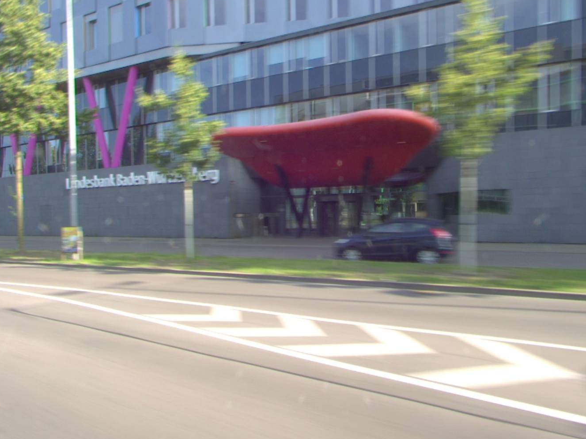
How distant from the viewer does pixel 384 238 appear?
13.8 meters

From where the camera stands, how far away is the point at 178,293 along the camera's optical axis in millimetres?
8866

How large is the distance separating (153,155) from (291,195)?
1094 centimetres

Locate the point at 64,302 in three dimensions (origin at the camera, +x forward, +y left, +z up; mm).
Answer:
(7839, 4069, -1414)

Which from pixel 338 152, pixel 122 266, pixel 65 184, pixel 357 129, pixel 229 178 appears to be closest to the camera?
pixel 122 266

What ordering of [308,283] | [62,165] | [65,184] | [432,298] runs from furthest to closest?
[62,165] → [65,184] → [308,283] → [432,298]

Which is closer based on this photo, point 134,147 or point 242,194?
point 242,194

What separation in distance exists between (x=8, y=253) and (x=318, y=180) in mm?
15012

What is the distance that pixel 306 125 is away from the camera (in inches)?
733

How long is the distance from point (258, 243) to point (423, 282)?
13.4 metres

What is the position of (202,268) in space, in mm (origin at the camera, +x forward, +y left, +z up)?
(12600, 2597, -1368)

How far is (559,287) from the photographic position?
8827 mm

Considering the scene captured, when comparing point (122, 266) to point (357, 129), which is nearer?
point (122, 266)

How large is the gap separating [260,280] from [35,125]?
14.1 metres

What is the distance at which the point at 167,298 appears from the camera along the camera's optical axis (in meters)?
8.35

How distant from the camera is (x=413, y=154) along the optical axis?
20.4 metres

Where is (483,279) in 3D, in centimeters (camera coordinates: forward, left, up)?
(980, -435, -132)

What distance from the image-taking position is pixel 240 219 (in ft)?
92.4

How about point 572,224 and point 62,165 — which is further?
point 62,165

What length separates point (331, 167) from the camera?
2302 centimetres

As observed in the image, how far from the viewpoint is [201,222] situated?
28167 mm

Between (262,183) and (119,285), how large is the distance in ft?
68.8

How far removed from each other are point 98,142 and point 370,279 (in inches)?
1232
